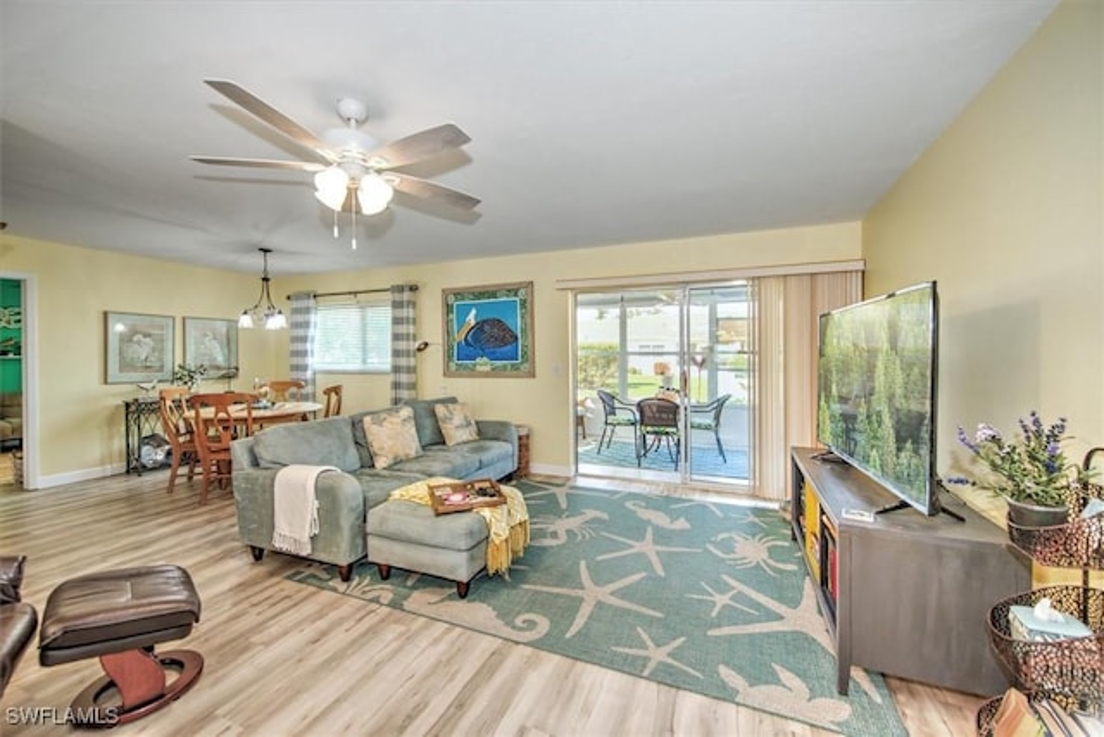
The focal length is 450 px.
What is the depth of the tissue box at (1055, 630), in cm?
126.1
